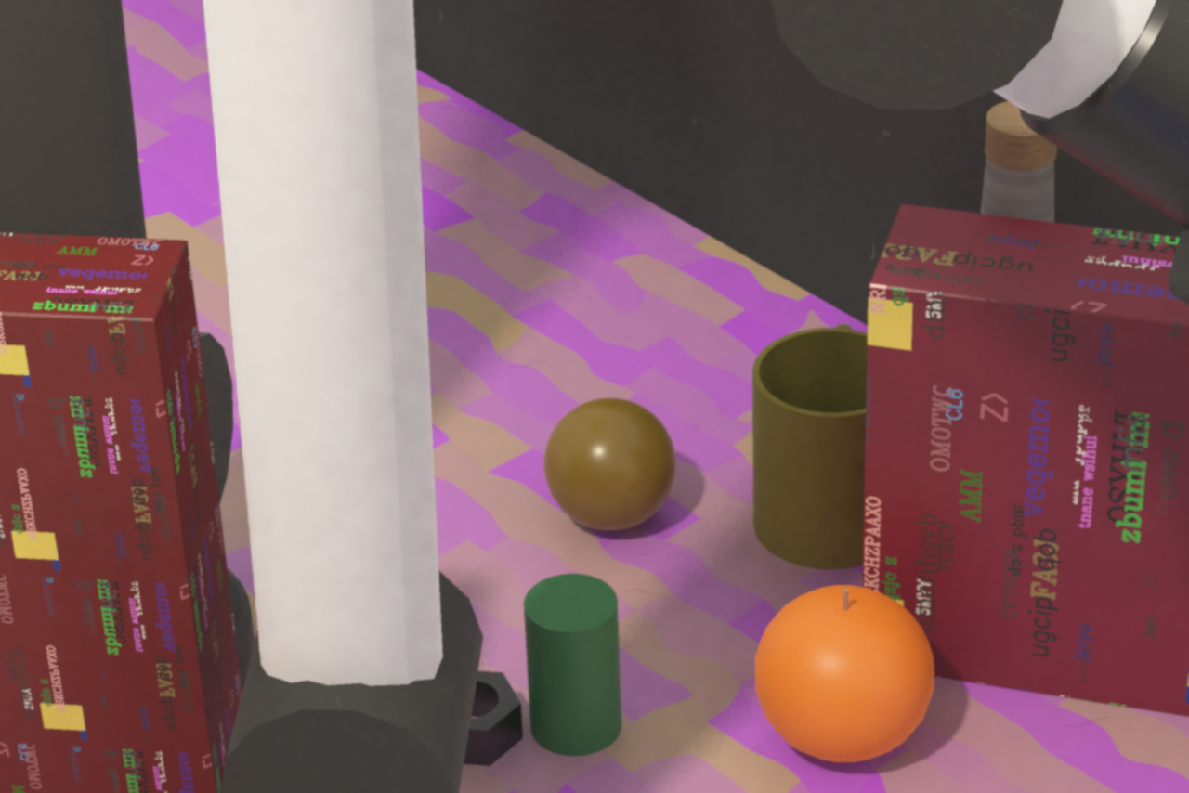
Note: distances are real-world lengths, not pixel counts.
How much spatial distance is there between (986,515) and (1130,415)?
0.083m

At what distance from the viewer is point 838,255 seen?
1.744 meters

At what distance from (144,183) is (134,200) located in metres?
0.504

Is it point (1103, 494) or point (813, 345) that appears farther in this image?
point (813, 345)

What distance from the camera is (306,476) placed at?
1116 mm

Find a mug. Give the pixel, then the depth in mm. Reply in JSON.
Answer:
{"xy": [811, 447], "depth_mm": 1452}

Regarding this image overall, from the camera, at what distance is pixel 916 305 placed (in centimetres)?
131.7

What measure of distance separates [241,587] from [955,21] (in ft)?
1.944

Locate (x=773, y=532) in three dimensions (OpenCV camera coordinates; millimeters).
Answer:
(82, 63, 1493)

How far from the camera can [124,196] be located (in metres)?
1.284

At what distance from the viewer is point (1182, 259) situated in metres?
1.020

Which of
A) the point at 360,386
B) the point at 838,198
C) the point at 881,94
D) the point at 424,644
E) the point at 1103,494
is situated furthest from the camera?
the point at 838,198

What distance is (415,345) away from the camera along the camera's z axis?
110.6cm

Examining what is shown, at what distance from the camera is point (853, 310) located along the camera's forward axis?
175.4 cm

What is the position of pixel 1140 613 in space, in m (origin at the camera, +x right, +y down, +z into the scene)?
(0.231, 0.092, 1.373)

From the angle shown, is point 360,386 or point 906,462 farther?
point 906,462

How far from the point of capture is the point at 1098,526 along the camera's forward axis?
135.4cm

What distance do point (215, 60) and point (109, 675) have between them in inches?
12.07

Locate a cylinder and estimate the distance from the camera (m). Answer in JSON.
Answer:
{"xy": [573, 664], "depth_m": 1.360}
